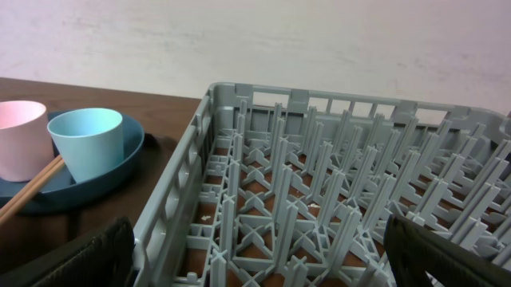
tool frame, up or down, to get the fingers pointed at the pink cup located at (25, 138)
down
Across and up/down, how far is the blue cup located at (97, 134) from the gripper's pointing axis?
169 millimeters left; 36 millimeters down
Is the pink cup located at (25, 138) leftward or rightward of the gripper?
left
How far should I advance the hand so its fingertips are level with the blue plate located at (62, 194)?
146 millimeters
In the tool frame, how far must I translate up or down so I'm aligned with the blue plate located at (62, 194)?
89 millimeters down
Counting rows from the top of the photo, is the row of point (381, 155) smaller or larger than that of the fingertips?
smaller
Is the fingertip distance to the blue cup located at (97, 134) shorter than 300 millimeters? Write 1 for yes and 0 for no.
1
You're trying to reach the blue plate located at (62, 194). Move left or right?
left
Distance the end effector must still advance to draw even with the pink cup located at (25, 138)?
191 millimeters
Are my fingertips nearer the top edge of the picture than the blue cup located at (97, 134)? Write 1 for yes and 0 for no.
0
